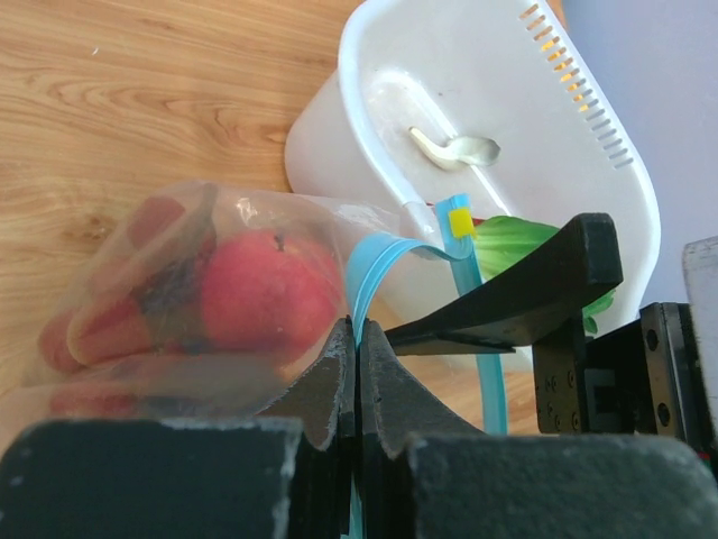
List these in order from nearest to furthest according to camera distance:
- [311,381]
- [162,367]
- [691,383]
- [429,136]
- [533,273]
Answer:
[311,381] < [691,383] < [533,273] < [162,367] < [429,136]

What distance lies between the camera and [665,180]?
71.5cm

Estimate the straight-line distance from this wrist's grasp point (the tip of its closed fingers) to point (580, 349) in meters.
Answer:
0.081

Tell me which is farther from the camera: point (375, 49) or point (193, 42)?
point (375, 49)

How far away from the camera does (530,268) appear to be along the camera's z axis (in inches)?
6.07

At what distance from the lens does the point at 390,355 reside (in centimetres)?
11.4

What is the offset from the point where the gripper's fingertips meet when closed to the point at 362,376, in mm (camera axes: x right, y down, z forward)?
(1, 3, -48)

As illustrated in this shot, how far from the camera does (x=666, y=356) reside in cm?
12.8

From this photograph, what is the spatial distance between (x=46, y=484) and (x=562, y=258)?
136 mm

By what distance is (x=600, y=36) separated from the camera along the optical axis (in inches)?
30.62

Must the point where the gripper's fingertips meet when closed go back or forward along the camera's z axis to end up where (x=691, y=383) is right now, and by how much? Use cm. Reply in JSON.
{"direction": "back", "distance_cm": 2.5}

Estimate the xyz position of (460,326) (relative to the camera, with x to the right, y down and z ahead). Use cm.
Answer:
(3.7, 2.1, 17.6)

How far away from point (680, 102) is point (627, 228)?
34.0cm

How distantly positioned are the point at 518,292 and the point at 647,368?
0.043 meters

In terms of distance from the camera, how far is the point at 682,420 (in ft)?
0.402

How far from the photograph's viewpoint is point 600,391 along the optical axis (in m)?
0.163

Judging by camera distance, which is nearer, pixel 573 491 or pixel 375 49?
pixel 573 491

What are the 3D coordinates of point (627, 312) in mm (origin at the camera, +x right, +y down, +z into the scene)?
(243, 39, 433)

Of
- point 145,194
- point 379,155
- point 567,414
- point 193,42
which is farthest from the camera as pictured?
point 193,42

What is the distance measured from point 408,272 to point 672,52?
62.0 centimetres

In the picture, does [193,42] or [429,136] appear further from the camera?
[429,136]

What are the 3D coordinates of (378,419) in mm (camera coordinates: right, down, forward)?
(3, 24, 78)

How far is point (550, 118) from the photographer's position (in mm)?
494

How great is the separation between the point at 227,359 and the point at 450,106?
0.399m

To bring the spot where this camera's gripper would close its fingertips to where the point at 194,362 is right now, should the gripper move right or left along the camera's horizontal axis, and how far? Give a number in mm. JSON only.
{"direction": "left", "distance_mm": 86}

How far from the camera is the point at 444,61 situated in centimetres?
49.9

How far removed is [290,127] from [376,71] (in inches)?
4.90
